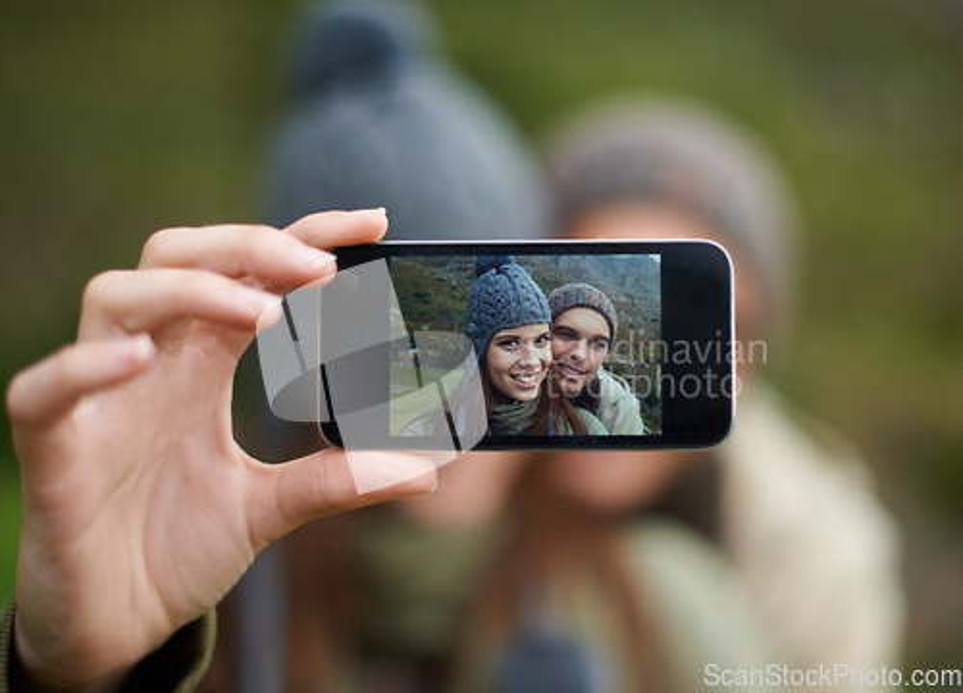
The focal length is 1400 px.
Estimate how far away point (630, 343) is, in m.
0.713
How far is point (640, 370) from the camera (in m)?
0.711
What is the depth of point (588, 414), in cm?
70.6
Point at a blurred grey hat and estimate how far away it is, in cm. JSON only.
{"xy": [680, 178], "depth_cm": 113.9}
